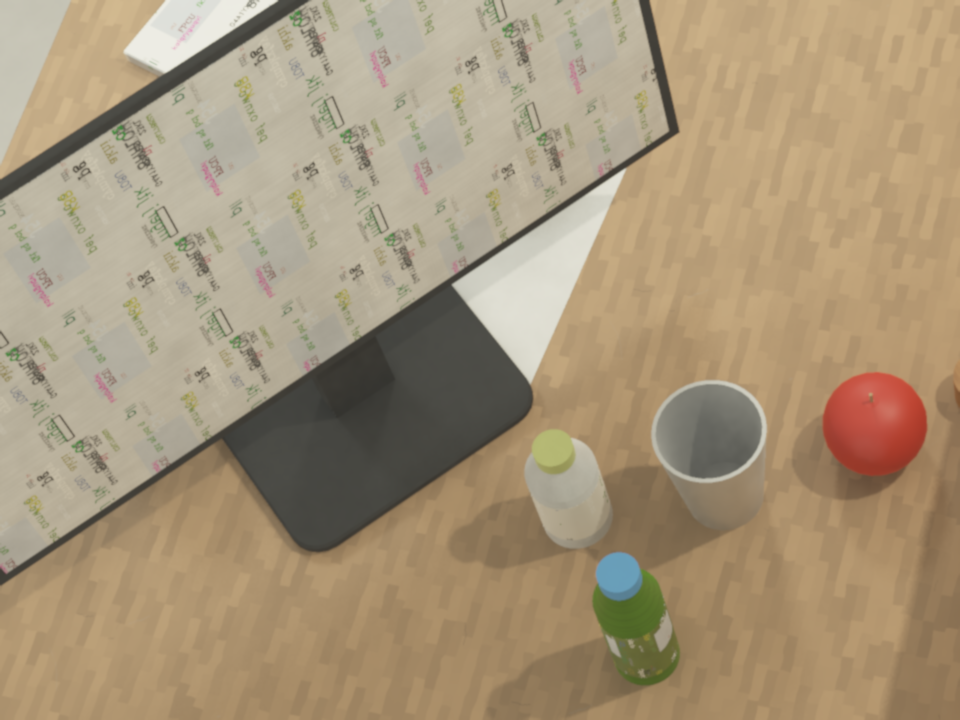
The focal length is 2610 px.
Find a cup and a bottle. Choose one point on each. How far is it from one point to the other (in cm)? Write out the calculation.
Cup: pixel (714, 447), depth: about 194.8 cm
Bottle: pixel (568, 490), depth: about 188.5 cm
Difference in the image plane: about 11.5 cm
Depth difference = 194.8 - 188.5 = 6.3 cm
Distance = sqrt(difference in the image plane^2 + depth difference^2) = sqrt(11.5^2 + 6.3^2) = 13.1 cm
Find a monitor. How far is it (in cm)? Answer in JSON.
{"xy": [300, 254], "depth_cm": 184.4}
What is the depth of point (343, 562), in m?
1.99
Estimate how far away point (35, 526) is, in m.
1.90
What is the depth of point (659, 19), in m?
2.18
